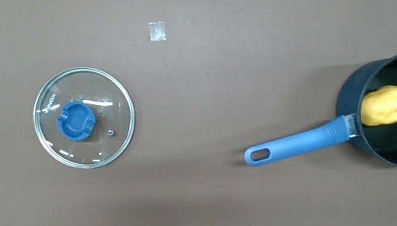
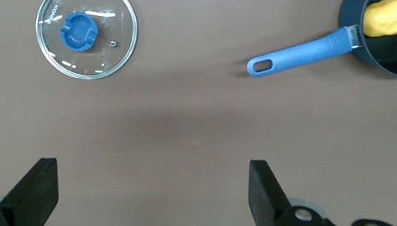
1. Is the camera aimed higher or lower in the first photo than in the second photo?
higher
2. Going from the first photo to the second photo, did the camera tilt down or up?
down
